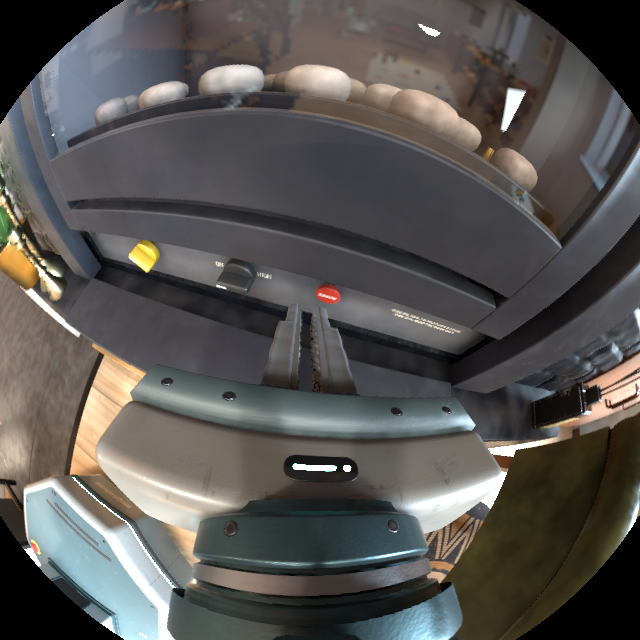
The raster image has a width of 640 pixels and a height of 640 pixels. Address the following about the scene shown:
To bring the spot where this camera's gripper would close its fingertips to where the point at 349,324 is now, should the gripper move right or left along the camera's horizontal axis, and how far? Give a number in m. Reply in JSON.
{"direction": "right", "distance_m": 0.046}

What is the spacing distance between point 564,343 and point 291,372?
22.8 cm

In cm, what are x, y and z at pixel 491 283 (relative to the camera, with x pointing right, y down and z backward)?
(10.6, -2.3, -11.1)

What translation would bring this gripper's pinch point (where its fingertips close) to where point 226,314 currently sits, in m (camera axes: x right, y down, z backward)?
(-0.096, -0.004, -0.040)

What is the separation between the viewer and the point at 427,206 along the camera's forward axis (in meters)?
0.09

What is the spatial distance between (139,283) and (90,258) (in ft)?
0.34

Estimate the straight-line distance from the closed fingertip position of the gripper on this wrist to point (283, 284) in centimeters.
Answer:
4.2

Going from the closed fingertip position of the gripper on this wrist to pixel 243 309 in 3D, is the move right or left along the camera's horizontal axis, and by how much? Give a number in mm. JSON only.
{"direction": "left", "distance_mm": 77}

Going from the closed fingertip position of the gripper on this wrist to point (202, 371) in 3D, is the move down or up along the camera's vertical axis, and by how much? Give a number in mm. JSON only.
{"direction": "down", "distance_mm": 52}

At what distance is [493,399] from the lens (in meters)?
0.25

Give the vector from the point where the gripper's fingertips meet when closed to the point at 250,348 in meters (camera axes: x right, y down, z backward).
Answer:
(-0.056, 0.031, -0.007)

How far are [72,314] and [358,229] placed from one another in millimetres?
376

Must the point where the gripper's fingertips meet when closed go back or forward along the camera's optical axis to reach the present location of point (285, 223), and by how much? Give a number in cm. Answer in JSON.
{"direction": "back", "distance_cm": 8.2}

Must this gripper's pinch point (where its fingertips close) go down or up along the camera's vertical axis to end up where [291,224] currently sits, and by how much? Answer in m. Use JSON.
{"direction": "up", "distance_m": 0.054}

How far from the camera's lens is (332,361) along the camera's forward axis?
0.12 metres

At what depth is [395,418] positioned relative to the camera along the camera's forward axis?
71 mm

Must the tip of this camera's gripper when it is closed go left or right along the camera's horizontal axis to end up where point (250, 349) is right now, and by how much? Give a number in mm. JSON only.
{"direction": "left", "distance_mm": 56}

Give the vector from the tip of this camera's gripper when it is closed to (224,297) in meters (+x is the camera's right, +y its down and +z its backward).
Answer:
(-0.102, -0.024, -0.047)

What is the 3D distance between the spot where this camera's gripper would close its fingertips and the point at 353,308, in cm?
5.2

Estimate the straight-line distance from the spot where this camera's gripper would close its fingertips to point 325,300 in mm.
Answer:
27
